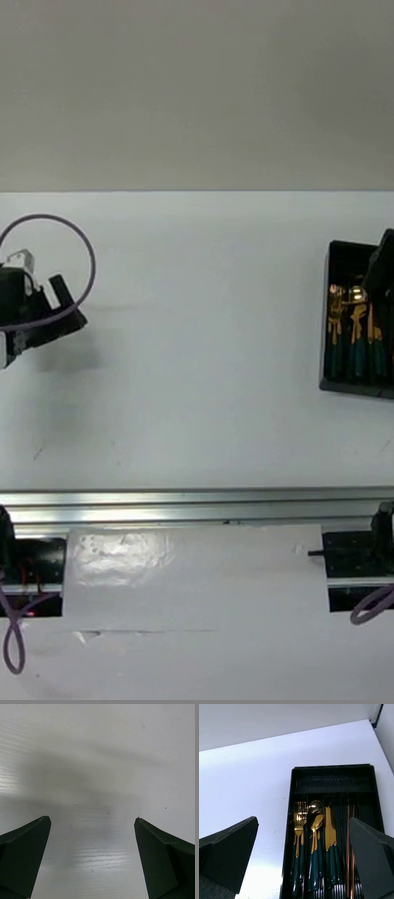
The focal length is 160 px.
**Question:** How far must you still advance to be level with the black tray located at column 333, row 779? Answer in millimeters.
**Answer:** 249 mm

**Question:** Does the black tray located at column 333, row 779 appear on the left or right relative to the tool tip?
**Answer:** Right

